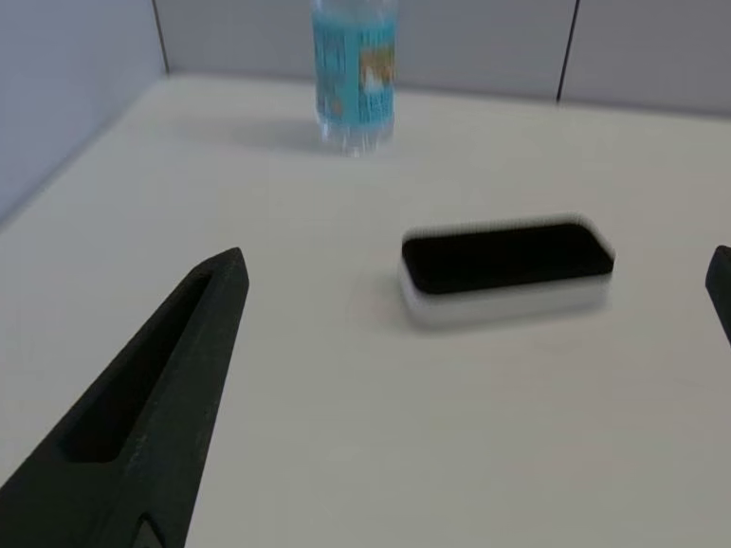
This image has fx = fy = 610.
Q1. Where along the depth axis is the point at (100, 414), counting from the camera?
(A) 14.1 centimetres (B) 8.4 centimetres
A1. B

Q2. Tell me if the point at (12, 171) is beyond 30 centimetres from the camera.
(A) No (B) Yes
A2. B

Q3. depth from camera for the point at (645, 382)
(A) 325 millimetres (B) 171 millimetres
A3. A

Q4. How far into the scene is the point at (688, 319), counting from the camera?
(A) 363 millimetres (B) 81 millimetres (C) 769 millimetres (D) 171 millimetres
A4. A

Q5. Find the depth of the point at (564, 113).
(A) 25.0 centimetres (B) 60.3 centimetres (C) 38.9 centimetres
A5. B

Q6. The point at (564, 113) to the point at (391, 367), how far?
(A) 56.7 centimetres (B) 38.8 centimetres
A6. B

